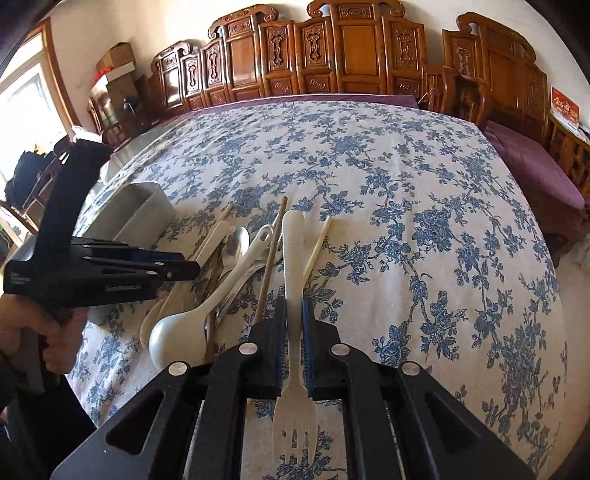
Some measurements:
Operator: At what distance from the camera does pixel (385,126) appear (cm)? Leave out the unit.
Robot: 38.4
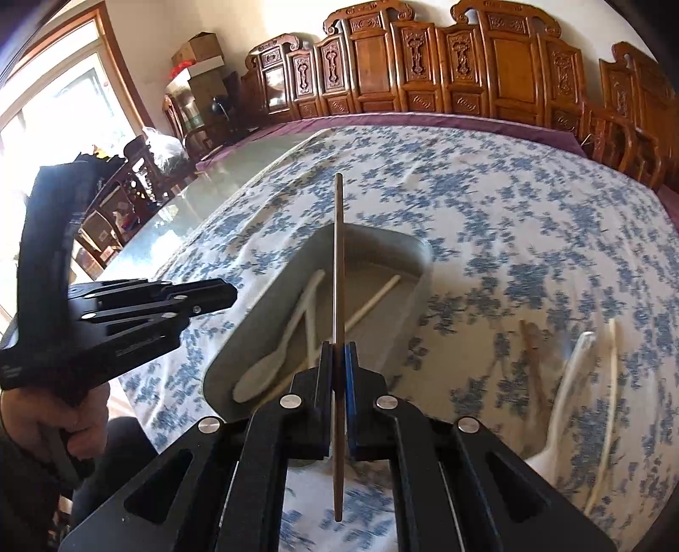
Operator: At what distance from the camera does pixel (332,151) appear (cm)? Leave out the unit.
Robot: 54.7
